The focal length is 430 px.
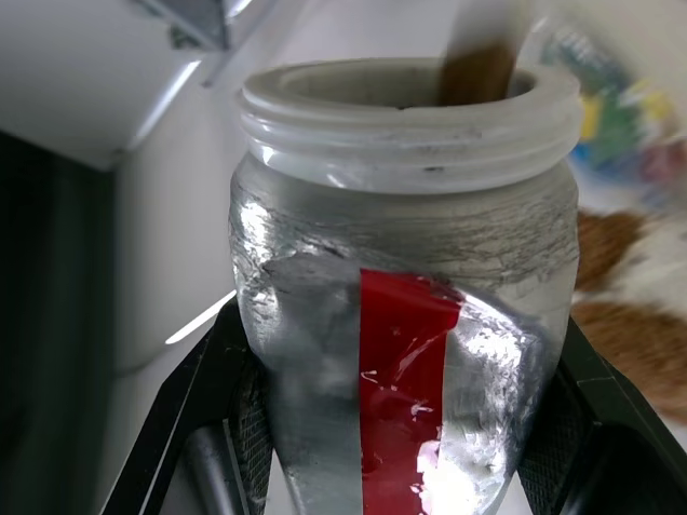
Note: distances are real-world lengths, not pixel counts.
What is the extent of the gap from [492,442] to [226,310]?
0.049 metres

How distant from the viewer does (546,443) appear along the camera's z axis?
0.067 meters

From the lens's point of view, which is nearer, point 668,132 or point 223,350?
point 223,350

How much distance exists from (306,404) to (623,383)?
47mm

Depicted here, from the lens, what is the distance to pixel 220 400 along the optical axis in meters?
0.060

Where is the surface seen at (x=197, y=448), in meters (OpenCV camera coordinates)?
(-0.020, 0.027, 0.059)

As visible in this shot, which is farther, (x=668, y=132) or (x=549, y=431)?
(x=668, y=132)

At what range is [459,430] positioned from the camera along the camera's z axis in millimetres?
62

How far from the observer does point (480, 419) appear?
0.062 meters

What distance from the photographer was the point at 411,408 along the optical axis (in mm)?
60

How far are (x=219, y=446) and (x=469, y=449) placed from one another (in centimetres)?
3.7

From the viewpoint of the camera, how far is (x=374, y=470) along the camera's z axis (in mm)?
67

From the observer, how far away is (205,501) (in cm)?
6.2

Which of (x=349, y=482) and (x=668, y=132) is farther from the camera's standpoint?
(x=668, y=132)

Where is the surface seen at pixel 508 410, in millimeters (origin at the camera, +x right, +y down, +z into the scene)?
(24, 23, 62)

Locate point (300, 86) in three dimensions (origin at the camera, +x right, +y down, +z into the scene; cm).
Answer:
(-0.7, -2.7, 6.8)

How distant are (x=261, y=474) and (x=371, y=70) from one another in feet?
0.237

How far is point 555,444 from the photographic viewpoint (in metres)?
0.065

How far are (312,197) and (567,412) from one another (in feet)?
0.159

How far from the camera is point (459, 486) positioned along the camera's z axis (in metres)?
0.069

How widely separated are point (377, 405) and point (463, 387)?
1.2 cm
